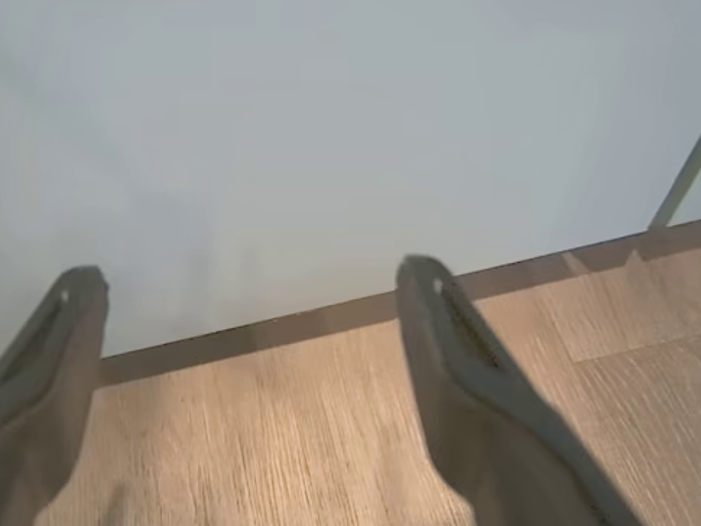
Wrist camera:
distance from camera to pixel (379, 265) (cm): 37.6
pixel (312, 247) camera range (cm): 34.2
distance camera to pixel (649, 441) (cm): 45.9
